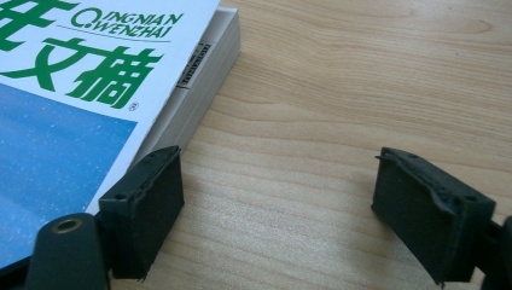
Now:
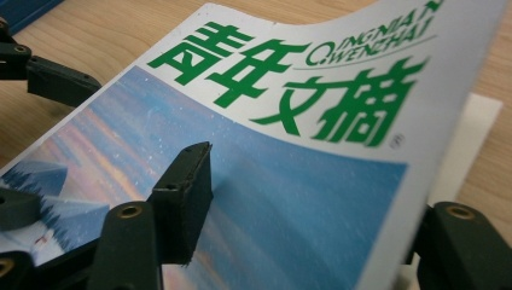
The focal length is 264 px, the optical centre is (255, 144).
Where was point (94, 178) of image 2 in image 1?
out of view
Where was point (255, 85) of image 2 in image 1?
[9, 37]
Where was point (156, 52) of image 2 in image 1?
out of view
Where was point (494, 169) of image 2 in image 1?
[246, 84]
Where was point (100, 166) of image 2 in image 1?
out of view
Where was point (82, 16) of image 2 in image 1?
out of view
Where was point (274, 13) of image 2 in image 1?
out of view
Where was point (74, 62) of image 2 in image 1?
out of view
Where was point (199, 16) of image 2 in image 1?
out of view
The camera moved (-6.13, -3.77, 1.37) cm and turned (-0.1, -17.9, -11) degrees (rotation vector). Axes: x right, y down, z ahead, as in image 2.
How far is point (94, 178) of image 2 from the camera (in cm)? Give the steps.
In image 1: out of view, so can't triangulate
Estimated depth ≈ 12.8 cm
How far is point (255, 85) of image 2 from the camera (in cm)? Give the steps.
In image 1: (9, 37)
Lens distortion: small
With the camera's turn undone = (9, 37) rotated by (0.1, 17.9, 11) degrees = (150, 26)
Shift in x = 150 - 255 = -105 px
Pixels from centre = 150 - 255 = -105 px
Depth = (focal length * move right - pixels from centre * move ahead) / shift = (264 * (-6.13) - (-105) * 1.37) / (-105) = (-1618.32 - (-143.85)) / (-105) = -1474.47 / (-105) = 14.0 cm
